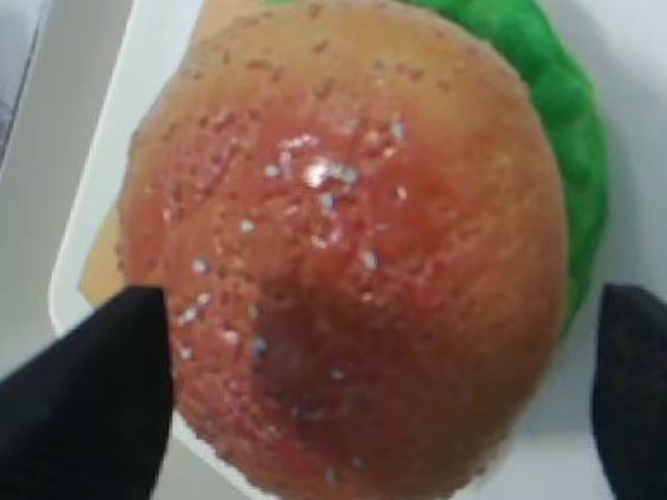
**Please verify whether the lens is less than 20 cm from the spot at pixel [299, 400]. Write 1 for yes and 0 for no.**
1

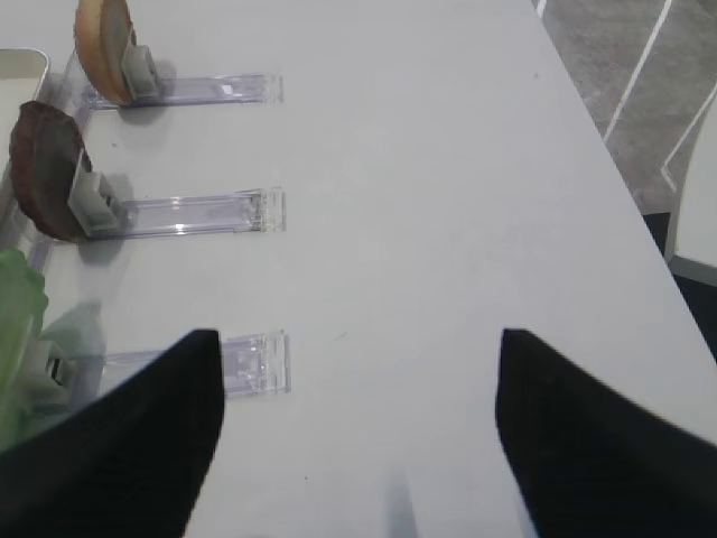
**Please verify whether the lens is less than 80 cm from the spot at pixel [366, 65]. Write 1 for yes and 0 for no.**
1

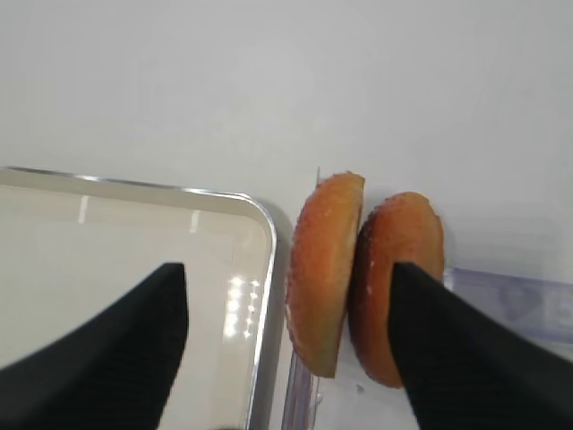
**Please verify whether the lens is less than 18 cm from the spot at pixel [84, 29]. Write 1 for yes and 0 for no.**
0

